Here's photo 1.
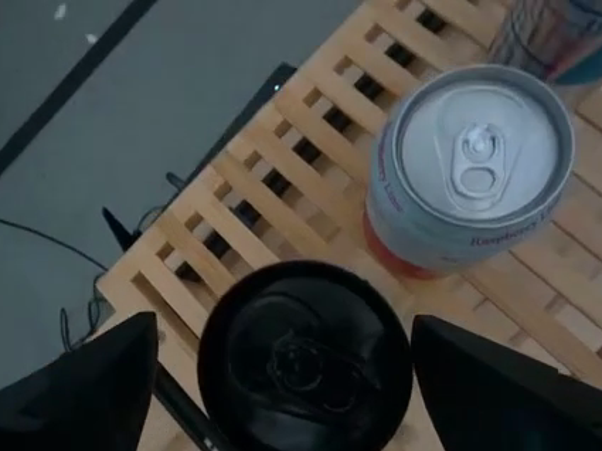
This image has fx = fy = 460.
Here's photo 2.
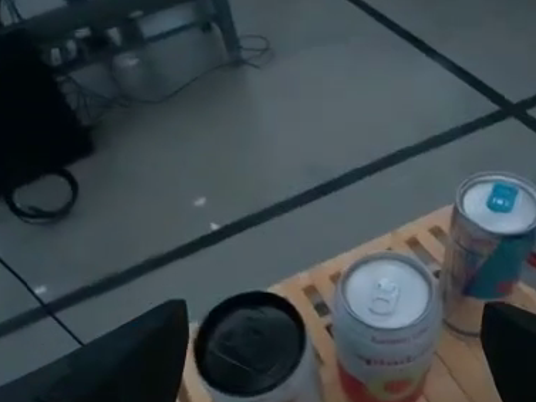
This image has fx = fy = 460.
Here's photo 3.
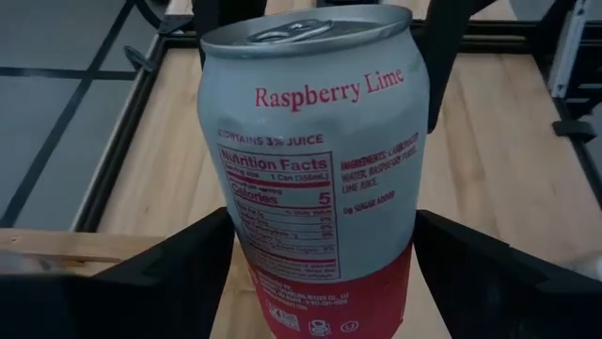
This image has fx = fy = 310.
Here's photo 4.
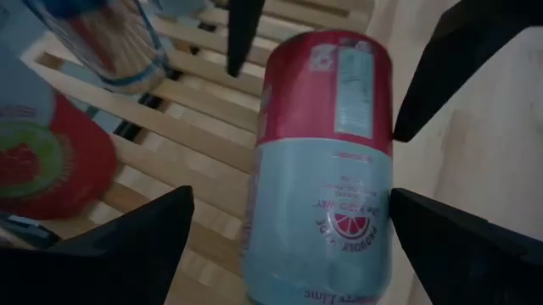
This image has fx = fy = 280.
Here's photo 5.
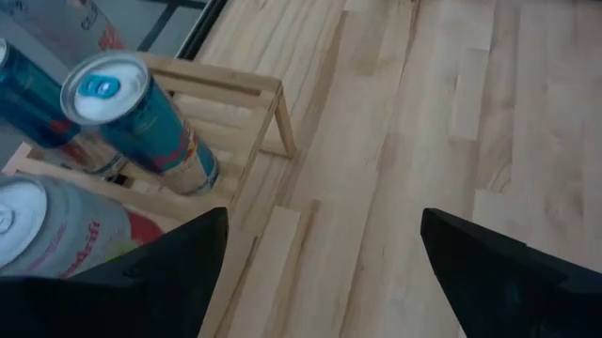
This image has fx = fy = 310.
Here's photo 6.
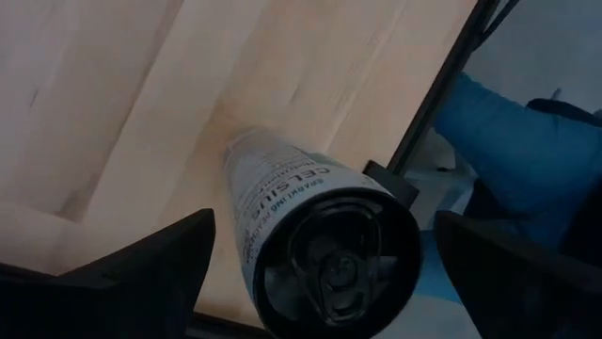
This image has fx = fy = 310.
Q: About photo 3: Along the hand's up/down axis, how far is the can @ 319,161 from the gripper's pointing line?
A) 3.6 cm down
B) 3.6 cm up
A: B) 3.6 cm up
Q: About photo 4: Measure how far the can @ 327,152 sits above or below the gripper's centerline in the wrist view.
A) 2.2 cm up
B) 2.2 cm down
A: A) 2.2 cm up
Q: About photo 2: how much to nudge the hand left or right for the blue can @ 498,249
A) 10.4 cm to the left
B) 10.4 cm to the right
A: B) 10.4 cm to the right
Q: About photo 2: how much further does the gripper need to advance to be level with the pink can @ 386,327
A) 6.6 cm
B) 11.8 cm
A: B) 11.8 cm
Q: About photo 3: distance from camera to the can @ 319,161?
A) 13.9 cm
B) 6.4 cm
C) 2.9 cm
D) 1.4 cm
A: B) 6.4 cm
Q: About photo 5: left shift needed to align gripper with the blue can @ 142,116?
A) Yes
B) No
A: A) Yes
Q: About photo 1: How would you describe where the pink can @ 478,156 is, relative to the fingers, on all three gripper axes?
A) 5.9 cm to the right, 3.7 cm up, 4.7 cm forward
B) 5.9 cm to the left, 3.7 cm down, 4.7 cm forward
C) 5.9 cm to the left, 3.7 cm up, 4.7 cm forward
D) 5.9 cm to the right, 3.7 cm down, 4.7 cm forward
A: A) 5.9 cm to the right, 3.7 cm up, 4.7 cm forward
